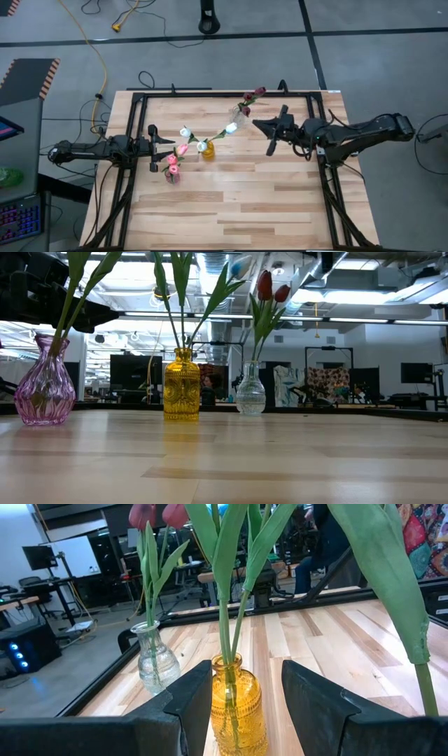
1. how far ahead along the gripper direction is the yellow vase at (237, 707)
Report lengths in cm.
About 9.4 cm along the axis.
